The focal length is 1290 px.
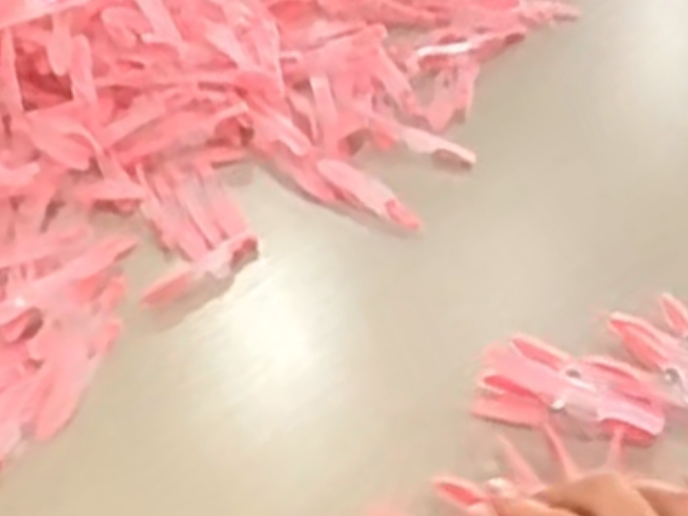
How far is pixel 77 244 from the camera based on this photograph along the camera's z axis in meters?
0.664

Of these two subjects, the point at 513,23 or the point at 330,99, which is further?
the point at 513,23

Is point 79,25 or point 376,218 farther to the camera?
point 79,25

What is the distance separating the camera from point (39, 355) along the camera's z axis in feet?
1.948

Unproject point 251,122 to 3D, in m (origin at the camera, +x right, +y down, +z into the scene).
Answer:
(-0.054, -0.079, 0.747)

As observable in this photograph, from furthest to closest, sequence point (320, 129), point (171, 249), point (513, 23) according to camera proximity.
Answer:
point (513, 23) → point (320, 129) → point (171, 249)

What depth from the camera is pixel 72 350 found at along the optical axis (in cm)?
59.8

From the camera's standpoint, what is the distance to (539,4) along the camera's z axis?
0.866m

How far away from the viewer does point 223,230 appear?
678mm

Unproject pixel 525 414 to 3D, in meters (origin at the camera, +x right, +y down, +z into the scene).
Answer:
(0.077, 0.066, 0.557)

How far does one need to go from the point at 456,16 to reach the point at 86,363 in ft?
1.290

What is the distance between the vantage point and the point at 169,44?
769mm

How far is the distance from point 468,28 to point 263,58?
5.98 inches

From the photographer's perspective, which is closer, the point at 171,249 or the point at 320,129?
the point at 171,249

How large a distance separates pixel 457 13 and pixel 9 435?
45.0 centimetres

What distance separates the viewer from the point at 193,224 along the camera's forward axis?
679 mm

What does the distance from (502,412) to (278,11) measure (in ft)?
1.300

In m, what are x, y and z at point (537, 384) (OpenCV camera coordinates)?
(0.083, 0.054, 0.557)

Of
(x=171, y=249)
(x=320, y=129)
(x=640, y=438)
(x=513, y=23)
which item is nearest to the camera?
(x=640, y=438)

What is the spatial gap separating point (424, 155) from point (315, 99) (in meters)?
0.079

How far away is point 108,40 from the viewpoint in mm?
777

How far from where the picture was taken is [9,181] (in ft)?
2.218

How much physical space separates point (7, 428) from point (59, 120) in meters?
0.233
